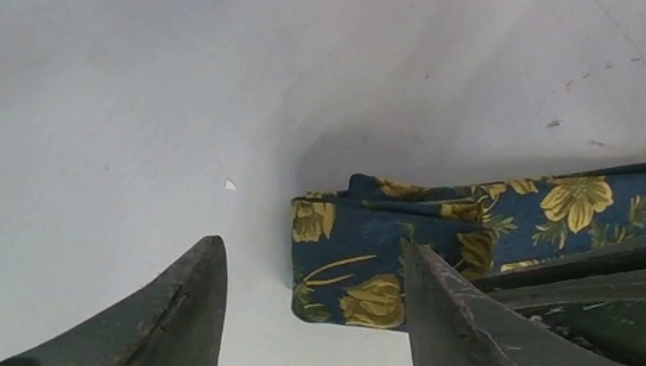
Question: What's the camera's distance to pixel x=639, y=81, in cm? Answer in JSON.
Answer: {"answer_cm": 30.1}

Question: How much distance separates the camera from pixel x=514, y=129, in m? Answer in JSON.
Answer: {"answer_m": 0.270}

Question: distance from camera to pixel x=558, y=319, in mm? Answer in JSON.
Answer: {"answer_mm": 164}

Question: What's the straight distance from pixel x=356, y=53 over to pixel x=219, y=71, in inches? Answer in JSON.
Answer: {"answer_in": 2.2}

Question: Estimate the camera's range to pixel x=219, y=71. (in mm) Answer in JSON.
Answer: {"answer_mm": 212}

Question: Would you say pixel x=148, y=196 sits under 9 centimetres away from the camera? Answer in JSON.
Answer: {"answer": false}

